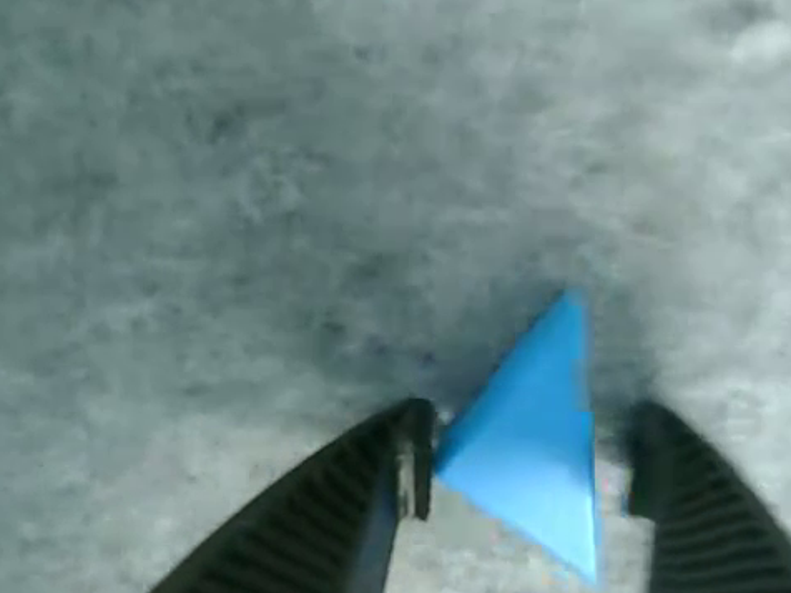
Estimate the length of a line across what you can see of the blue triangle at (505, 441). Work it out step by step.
Real size: about 2.3 cm
Edge pixels: (437, 446), (593, 435)
Size in the image = sqrt((593 - 437)^2 + (446 - 435)^2) = 156 px
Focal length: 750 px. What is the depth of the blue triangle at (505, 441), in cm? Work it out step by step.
Depth = focal length * real size / size in the image = 750 * 2.3 / 156 = 11.1 cm
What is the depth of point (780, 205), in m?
0.11
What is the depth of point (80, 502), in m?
0.12
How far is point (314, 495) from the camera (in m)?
0.09
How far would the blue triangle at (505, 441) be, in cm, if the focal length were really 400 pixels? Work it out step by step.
Depth = focal length * real size / size in the image = 400 * 2.3 / 156 = 5.9 cm
